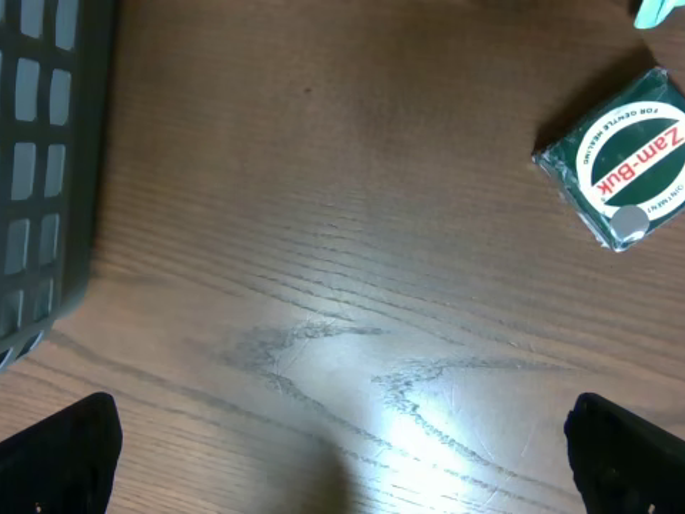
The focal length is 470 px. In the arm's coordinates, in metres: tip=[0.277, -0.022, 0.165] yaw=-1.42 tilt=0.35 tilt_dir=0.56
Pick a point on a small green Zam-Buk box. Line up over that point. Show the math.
Small green Zam-Buk box: at (641, 159)
Where the gripper would land: (381, 274)
Error right in the image ≈ 0.122 m
Error up in the image ≈ 0.063 m
Image right, in the arm's axes = (cos(yaw), sin(yaw)) = (cos(-1.42), sin(-1.42)) = (0.150, -0.989)
Image up, in the arm's axes = (-sin(yaw), cos(yaw)) = (0.989, 0.150)
Move = error right × image right + error up × image up = 0.122 × (0.150, -0.989) + 0.063 × (0.989, 0.150) = (0.081, -0.111) m
Goal = tip + move = (0.277, -0.022) + (0.081, -0.111) = (0.358, -0.133) m
Distance to move = √(0.081² + (-0.111)²) = 0.137 m
Already lined up (within 0.02 m)? 0.137 ≥ 0.02, so no
